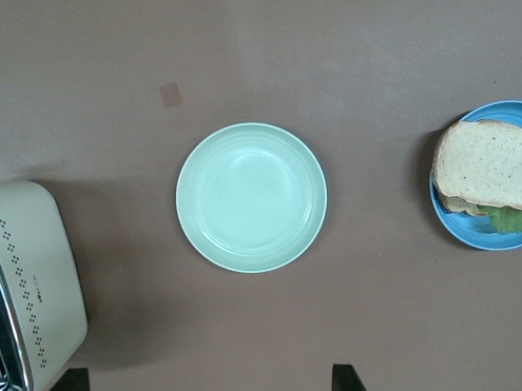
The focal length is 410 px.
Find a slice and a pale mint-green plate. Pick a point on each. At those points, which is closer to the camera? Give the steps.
Slice: at (490, 162), depth: about 50.3 cm
Pale mint-green plate: at (251, 194), depth: about 55.8 cm
Depths: 50.3 < 55.8
Closer to the camera: slice
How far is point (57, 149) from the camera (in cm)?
55.2
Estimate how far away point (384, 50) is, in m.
0.534
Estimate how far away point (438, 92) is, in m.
0.543
